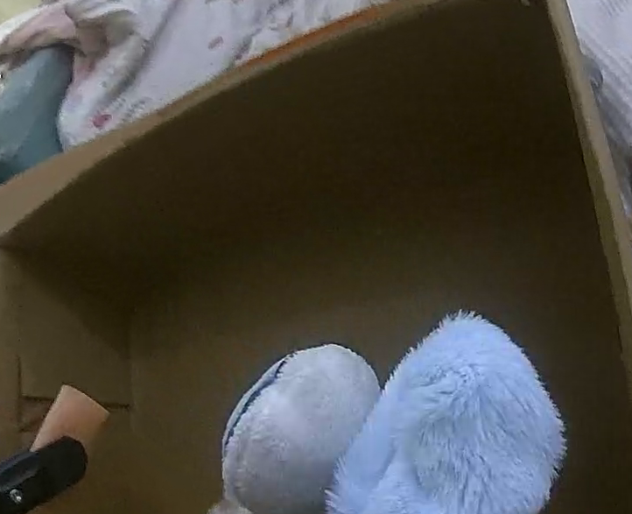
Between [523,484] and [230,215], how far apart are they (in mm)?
207

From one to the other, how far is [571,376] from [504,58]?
12.0 centimetres

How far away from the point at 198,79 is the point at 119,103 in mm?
103

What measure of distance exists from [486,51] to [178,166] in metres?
0.13

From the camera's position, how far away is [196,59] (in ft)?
2.15

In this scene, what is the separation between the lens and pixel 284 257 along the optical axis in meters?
0.28

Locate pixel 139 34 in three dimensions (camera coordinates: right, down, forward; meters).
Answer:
(-0.237, -0.299, 0.641)

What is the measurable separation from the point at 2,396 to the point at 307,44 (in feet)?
0.73

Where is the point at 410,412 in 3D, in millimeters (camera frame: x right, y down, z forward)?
(19, 31, 103)

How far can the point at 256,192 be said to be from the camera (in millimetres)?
248

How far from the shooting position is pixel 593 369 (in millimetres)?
181

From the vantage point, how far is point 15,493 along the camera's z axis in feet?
0.52

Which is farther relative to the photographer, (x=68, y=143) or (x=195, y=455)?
(x=68, y=143)

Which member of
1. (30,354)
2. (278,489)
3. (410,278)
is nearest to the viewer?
(278,489)

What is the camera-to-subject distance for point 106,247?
0.942 feet

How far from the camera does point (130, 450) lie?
0.30 meters

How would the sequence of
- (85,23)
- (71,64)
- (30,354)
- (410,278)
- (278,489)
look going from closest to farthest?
(278,489), (410,278), (30,354), (85,23), (71,64)

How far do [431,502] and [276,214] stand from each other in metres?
0.20

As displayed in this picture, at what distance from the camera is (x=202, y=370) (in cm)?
28.8

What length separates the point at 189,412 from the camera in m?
0.28

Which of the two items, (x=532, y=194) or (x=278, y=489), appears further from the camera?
(x=532, y=194)

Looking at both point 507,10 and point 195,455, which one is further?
point 195,455

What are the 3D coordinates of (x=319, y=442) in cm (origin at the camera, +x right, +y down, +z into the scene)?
(0.0, 4.5, 12.5)
